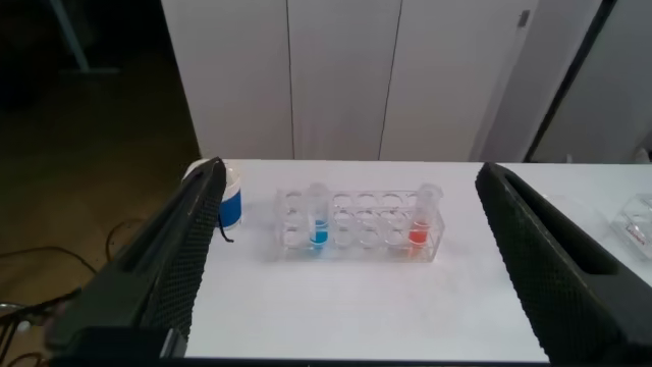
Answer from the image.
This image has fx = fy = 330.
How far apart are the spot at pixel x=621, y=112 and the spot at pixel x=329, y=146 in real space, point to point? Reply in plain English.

~135 cm

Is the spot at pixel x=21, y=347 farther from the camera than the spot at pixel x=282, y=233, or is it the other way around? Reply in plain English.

The more distant is the spot at pixel x=21, y=347.

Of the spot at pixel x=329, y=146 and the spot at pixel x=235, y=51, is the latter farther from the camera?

No

